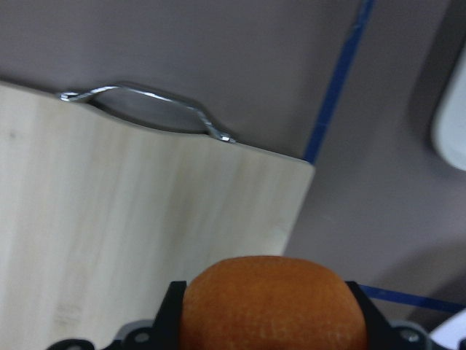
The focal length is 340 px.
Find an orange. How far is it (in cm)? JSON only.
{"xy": [250, 302], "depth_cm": 13.1}
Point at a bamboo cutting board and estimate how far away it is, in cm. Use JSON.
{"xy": [117, 209], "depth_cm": 23.9}
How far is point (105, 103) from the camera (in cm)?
22.8
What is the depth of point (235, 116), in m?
0.239
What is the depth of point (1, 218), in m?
0.232
